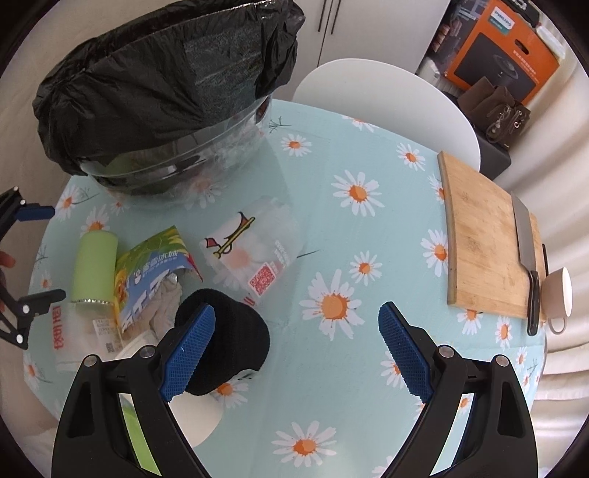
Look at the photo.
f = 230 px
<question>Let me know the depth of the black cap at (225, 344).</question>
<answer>0.119 meters</answer>
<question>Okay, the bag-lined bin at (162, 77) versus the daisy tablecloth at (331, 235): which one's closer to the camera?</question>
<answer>the bag-lined bin</answer>
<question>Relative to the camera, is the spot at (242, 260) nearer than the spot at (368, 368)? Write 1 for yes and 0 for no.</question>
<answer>1</answer>
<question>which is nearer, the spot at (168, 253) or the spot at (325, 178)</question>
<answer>the spot at (168, 253)</answer>
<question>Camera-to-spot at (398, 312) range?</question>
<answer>0.095 meters</answer>
